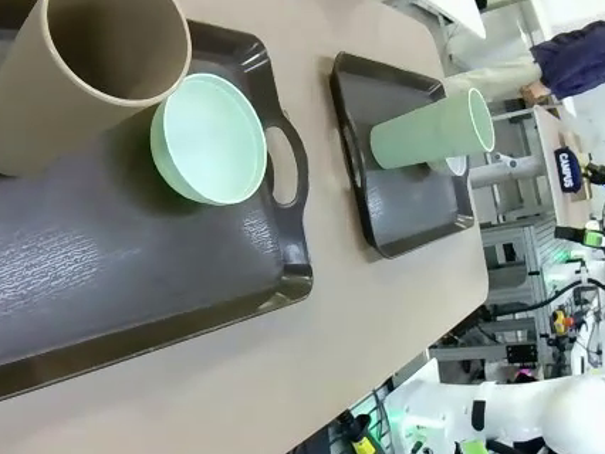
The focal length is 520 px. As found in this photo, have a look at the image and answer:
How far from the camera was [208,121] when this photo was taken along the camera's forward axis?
0.442m

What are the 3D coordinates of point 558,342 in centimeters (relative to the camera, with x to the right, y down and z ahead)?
(120.6, 52.1, 217.6)

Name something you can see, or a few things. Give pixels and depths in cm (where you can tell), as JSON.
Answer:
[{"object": "tan cup", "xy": [81, 68]}, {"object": "mint green bowl", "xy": [209, 139], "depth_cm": 44.2}]

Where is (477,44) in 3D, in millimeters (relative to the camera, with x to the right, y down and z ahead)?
(1350, -1438, 3698)

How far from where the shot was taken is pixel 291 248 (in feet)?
1.770

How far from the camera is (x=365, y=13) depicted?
0.813 m

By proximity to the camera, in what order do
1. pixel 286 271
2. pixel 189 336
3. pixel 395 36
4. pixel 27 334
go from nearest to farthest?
1. pixel 27 334
2. pixel 189 336
3. pixel 286 271
4. pixel 395 36

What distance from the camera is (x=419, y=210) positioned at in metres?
0.814

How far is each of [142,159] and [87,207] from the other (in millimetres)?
71

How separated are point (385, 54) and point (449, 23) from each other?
3.470m

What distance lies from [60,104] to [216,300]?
10.62 inches

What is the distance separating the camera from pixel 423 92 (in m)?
0.935

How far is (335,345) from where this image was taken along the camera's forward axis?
59.5 cm

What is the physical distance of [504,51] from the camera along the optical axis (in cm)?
358.5

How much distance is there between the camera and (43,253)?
0.339m

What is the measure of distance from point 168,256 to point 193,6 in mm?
269

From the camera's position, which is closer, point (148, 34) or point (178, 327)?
point (148, 34)

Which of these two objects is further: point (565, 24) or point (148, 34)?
point (565, 24)
